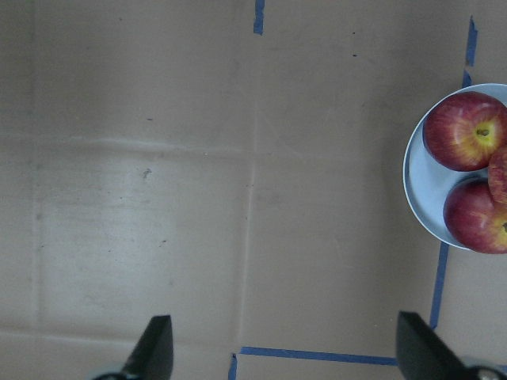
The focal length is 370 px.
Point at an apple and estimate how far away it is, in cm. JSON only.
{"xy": [465, 127], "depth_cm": 33.7}
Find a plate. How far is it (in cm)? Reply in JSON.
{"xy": [428, 181], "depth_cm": 40.6}
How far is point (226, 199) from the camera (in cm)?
42.2
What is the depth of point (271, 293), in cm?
43.6
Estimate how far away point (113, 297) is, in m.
0.439
